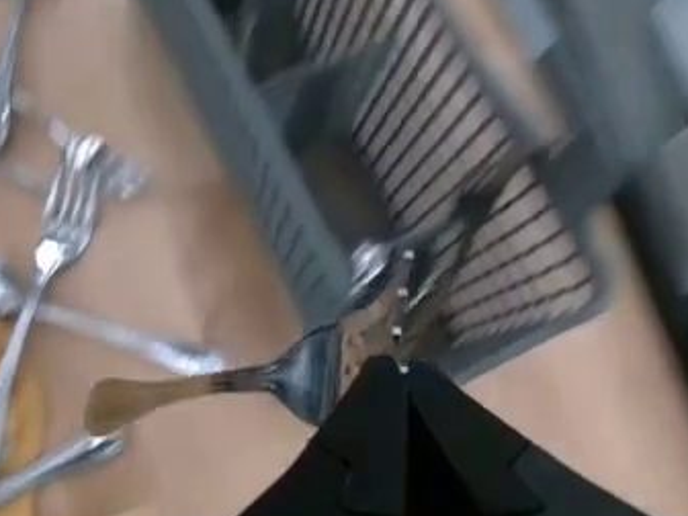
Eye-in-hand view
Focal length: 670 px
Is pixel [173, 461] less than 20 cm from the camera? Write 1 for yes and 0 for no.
0
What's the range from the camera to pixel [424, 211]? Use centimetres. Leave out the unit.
37.9
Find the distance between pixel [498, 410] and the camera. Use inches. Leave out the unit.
16.1
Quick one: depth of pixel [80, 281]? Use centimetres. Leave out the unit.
37.7
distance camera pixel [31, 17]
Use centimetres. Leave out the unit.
41.0
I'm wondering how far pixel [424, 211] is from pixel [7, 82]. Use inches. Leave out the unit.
10.1
